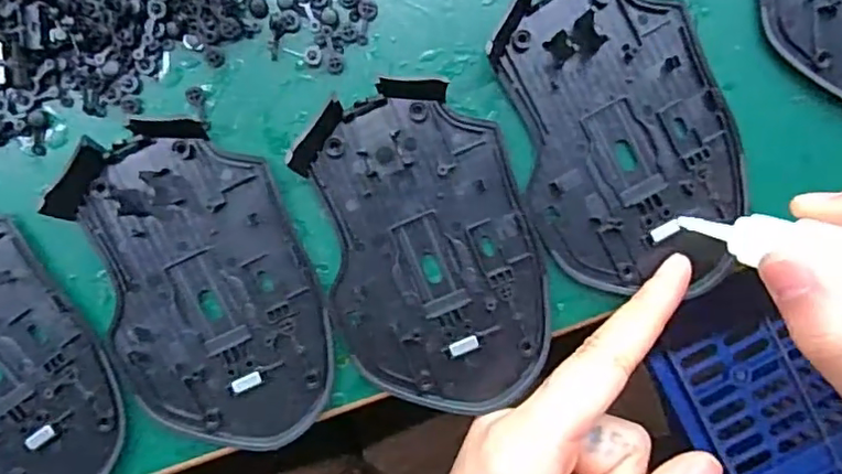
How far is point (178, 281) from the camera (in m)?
0.21
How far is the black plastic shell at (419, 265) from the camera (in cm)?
21.6
